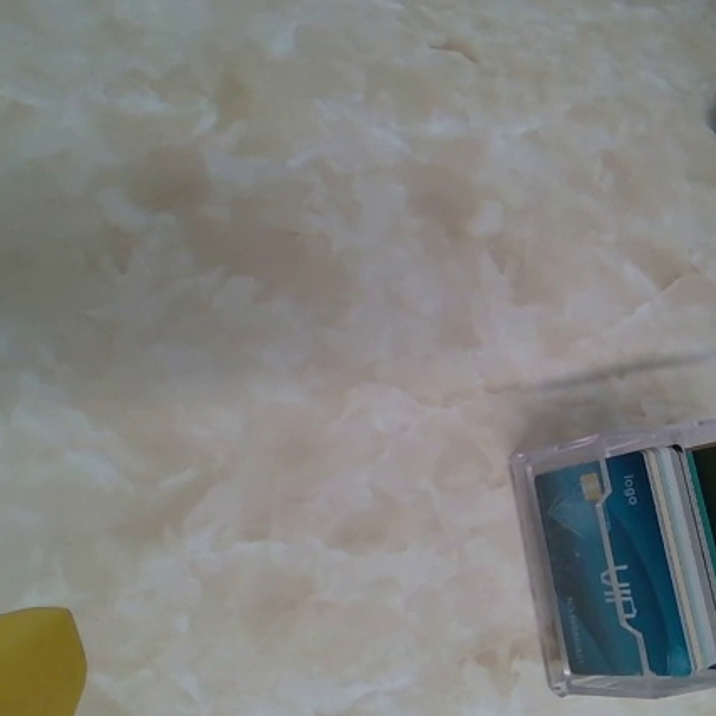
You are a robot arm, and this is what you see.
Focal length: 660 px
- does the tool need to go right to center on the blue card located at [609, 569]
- yes
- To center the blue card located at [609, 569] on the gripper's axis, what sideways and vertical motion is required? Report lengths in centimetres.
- right by 8.0 cm / down by 10.3 cm
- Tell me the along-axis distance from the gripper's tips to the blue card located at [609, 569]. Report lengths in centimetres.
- 14.1 cm
